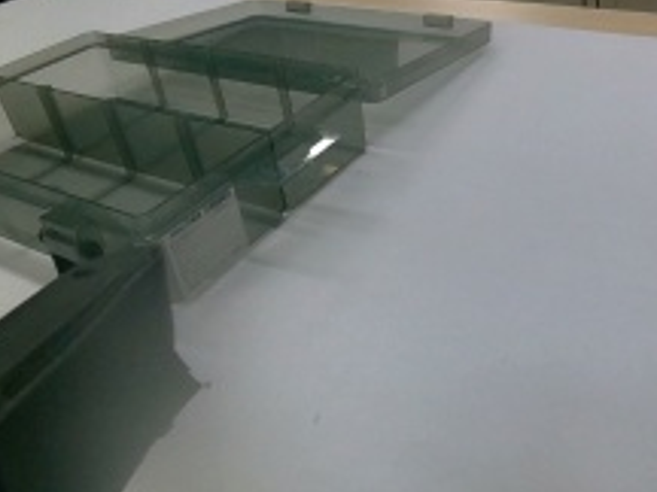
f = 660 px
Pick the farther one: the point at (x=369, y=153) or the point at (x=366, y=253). The point at (x=369, y=153)
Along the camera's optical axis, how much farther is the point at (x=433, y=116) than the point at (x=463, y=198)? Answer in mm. Roughly 65 millimetres
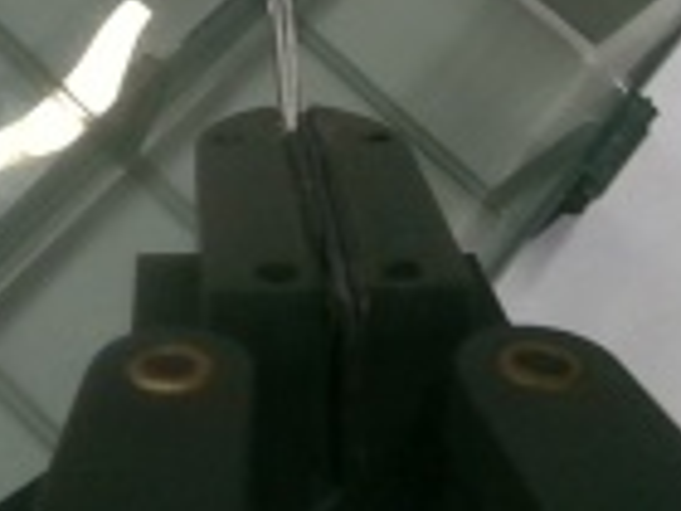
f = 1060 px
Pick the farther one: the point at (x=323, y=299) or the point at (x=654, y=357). The point at (x=654, y=357)
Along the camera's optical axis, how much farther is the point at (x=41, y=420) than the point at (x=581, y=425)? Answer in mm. Roughly 121 millimetres
